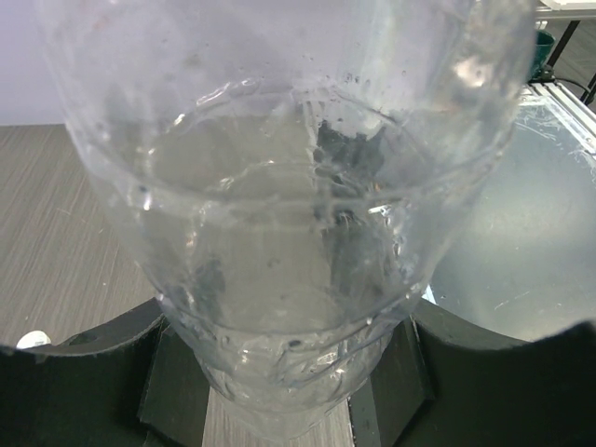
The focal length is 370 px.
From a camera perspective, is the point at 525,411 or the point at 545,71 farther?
the point at 545,71

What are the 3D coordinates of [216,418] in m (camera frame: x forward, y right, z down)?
(0.367, -0.083, 0.195)

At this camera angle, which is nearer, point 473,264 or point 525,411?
point 525,411

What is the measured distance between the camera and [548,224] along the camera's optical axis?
0.542 meters

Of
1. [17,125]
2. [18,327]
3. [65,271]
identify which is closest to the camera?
[18,327]

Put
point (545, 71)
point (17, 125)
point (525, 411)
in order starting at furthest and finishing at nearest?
point (545, 71)
point (17, 125)
point (525, 411)

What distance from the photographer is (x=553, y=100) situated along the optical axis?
77.8 cm

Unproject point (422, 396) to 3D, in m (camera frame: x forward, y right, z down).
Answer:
(0.072, 0.025, 0.034)

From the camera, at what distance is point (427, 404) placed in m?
0.072

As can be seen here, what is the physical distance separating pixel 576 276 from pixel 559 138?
0.334 metres

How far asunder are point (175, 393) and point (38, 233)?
55.3 centimetres

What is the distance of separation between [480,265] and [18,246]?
640mm

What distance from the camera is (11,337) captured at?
41.8 centimetres

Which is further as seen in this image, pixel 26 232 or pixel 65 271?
pixel 26 232

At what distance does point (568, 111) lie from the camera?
75.0cm

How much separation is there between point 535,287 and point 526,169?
251 mm

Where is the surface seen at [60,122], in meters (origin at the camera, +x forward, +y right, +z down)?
(0.737, -0.485, -0.210)

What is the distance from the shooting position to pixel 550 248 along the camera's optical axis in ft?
1.682

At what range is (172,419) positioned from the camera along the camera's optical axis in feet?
0.292

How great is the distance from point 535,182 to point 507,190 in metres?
0.057

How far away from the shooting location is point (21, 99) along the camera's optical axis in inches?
27.66

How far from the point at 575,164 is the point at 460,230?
0.968 ft

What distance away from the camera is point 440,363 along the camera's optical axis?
0.067 m
